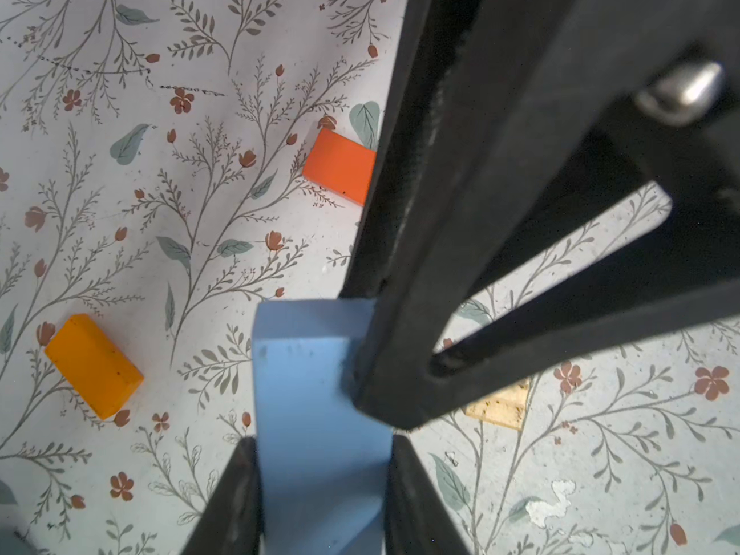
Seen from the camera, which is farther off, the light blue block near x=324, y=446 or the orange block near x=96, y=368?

The orange block.

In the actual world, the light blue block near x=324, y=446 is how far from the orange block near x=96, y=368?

Approx. 0.213 metres.

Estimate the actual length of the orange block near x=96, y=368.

Approx. 0.060 metres.

